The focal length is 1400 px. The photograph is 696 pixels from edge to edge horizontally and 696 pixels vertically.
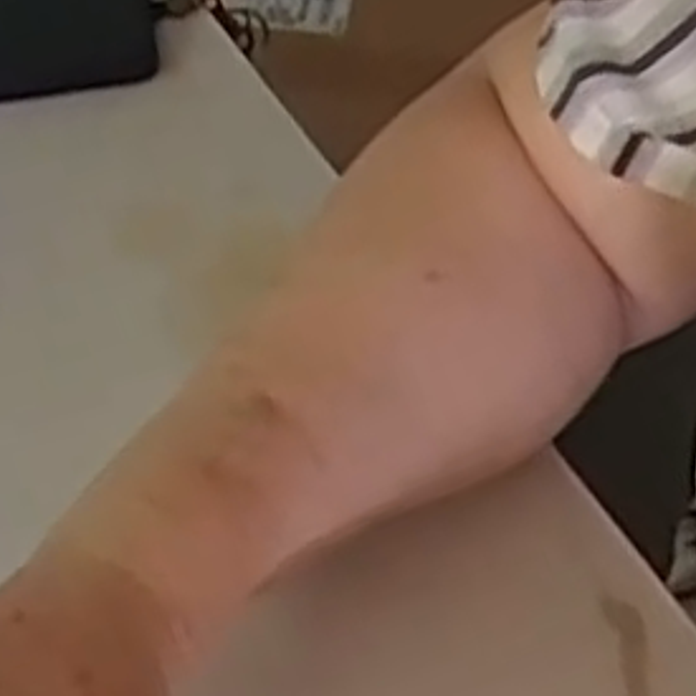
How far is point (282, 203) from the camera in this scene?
19.46 inches

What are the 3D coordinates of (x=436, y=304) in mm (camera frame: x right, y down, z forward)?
(23, -11, 385)

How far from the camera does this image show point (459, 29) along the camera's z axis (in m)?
1.166

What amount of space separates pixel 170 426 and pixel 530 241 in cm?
12.0

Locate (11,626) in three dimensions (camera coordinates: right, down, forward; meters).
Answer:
(-0.070, 0.058, 0.286)

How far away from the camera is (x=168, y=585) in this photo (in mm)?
310

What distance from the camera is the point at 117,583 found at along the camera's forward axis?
30.4 centimetres

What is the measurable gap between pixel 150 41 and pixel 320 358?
0.239 m

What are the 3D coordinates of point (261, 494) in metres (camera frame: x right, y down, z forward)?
(-0.021, 0.036, 0.339)

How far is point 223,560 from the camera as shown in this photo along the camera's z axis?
1.066ft

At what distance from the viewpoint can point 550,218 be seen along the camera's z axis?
40.9 centimetres

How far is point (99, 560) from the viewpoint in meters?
0.308

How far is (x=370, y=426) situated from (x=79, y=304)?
16.1 cm

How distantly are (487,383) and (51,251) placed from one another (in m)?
0.177

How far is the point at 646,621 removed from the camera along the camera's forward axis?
0.409 metres

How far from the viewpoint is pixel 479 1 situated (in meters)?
1.191
